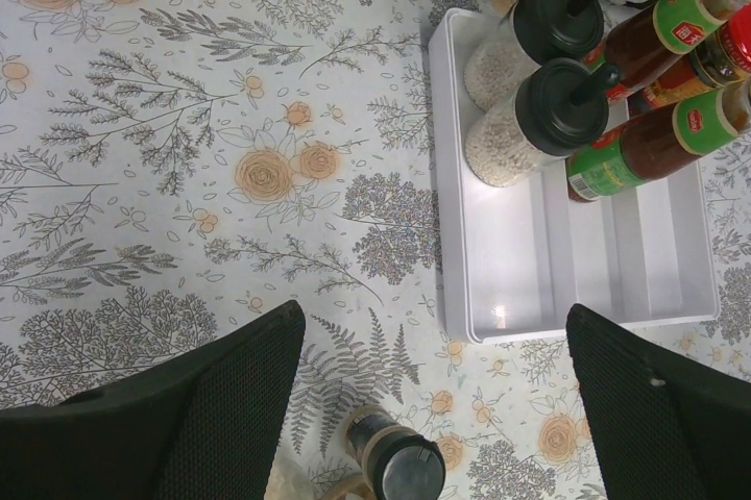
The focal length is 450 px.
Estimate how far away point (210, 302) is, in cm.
30.5
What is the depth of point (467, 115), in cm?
39.4
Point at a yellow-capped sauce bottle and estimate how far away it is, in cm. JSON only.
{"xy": [667, 138], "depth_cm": 31.2}
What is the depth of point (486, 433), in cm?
36.9
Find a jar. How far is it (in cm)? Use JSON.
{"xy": [534, 129], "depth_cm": 30.2}
